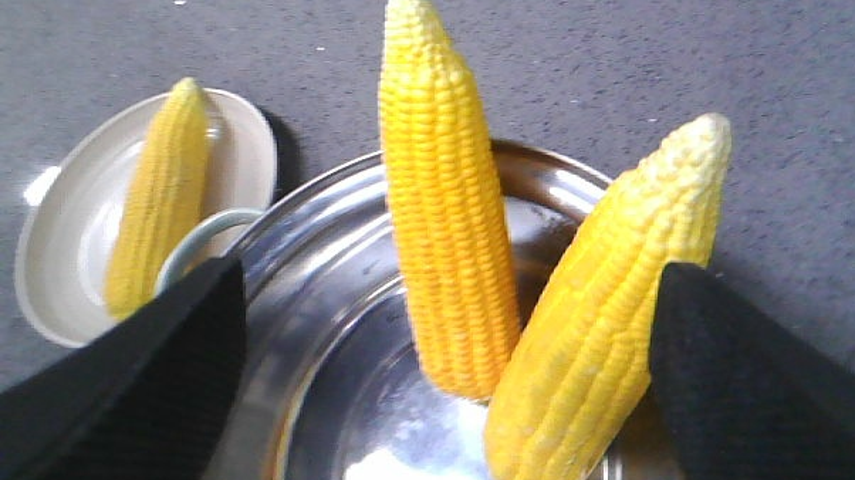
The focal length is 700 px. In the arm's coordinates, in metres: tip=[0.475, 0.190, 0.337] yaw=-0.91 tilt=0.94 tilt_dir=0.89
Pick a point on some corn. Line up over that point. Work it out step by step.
Corn: at (446, 206)
Going straight down, the gripper lands at: (573, 439)
Offset right in the image ≈ -0.036 m
Offset up in the image ≈ 0.075 m
Image right, in the arm's axes = (cos(yaw), sin(yaw)) = (cos(-0.91), sin(-0.91)) = (0.614, -0.790)
Image up, in the arm's axes = (-sin(yaw), cos(yaw)) = (0.790, 0.614)
Move = offset right × image right + offset up × image up = -0.036 × (0.614, -0.790) + 0.075 × (0.790, 0.614) = (0.037, 0.074) m
Target = tip + move = (0.475, 0.190) + (0.037, 0.074) = (0.512, 0.264) m
Length of the move = √(0.037² + 0.074²) = 0.083 m
Lined up before moving (within 0.02 m)? 0.083 ≥ 0.02, so no
